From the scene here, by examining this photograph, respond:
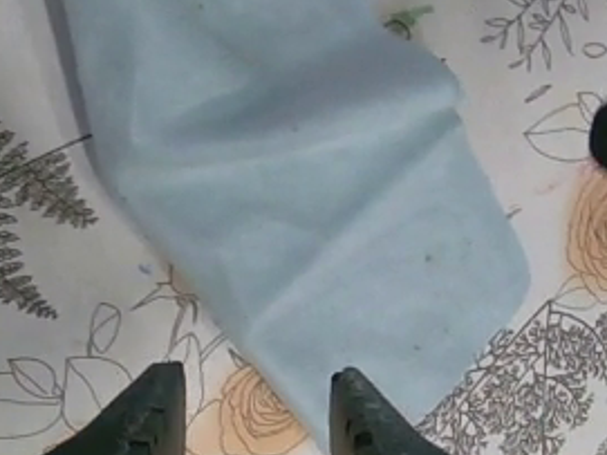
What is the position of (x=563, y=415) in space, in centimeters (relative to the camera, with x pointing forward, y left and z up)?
(23.9, -7.1, -5.2)

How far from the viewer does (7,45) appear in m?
0.146

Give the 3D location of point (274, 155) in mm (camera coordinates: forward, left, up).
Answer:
(170, 6, 14)

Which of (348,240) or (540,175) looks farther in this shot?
(540,175)

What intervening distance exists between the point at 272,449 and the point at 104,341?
0.049 meters

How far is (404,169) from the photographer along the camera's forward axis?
0.620 feet

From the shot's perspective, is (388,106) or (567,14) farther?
(567,14)

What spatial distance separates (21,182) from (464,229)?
10.2 cm

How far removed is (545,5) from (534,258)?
0.060 meters

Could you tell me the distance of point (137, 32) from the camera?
150mm

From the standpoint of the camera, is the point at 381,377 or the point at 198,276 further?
the point at 381,377

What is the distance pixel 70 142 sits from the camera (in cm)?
15.6

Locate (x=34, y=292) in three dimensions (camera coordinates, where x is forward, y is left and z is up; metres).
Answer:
(0.159, 0.050, -0.012)

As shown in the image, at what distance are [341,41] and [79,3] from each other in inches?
2.14

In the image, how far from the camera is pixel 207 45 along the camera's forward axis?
15.8 cm

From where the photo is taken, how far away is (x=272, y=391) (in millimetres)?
190

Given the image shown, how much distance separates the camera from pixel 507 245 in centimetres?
21.3

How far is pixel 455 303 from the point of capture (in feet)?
0.688

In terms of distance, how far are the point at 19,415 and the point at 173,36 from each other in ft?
0.252

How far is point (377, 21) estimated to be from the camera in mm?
180
